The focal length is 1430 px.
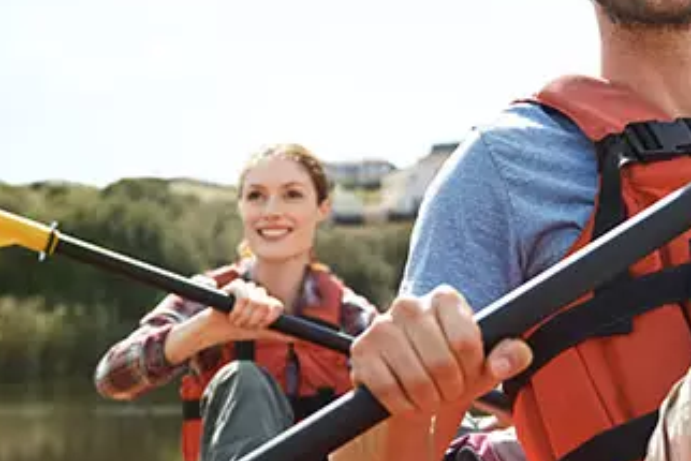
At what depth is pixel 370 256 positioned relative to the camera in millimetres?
11635

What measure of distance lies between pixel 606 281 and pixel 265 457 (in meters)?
0.41

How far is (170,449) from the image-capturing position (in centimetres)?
834

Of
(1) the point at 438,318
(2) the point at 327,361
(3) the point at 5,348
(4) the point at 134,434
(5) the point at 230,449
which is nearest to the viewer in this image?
(1) the point at 438,318

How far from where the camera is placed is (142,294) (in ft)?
42.7

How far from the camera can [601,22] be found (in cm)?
196

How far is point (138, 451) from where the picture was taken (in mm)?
8162

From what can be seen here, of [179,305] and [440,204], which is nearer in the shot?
[440,204]

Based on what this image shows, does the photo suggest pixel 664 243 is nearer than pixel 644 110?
Yes

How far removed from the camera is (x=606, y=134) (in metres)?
1.79

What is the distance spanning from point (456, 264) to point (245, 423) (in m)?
1.60

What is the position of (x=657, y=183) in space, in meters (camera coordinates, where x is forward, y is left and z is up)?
(1.74, -0.38, 0.06)

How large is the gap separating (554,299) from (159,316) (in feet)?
9.00

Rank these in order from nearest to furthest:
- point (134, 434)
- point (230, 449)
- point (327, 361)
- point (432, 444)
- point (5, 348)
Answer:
point (432, 444) < point (230, 449) < point (327, 361) < point (134, 434) < point (5, 348)

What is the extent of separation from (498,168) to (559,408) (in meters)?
0.33

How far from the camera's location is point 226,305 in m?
3.41

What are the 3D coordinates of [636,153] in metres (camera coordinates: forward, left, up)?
(1.75, -0.36, 0.10)

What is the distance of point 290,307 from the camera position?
4083mm

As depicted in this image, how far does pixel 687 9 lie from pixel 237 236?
10678mm

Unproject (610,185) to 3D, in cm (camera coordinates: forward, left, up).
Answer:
(174, -33, 6)

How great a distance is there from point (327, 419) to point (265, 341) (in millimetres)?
2426

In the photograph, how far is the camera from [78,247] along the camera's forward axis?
3.03 m

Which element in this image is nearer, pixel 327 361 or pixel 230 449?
pixel 230 449
